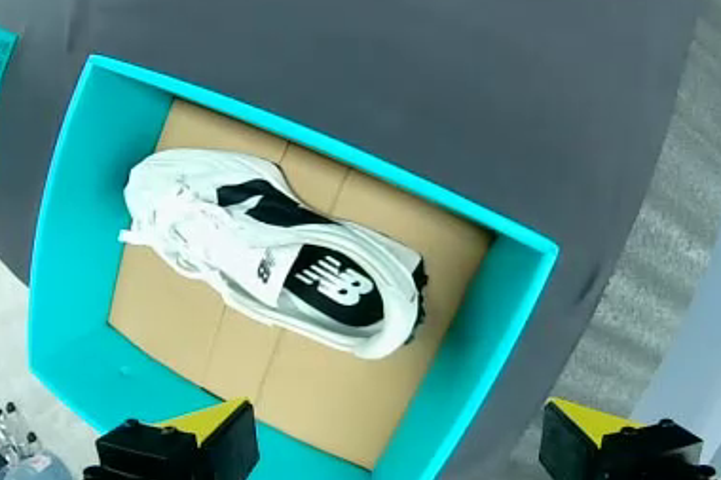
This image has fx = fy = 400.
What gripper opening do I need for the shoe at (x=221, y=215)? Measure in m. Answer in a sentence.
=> The breadth of the shoe at (x=221, y=215) is about 0.092 metres.
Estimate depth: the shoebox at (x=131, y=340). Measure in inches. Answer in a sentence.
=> The shoebox at (x=131, y=340) lies at roughly 15.1 inches from the camera.
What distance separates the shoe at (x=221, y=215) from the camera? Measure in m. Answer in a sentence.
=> The shoe at (x=221, y=215) has a depth from the camera of 0.267 metres.
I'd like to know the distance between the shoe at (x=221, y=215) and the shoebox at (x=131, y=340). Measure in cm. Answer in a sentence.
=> Going straight from the shoe at (x=221, y=215) to the shoebox at (x=131, y=340) covers 25.2 centimetres.
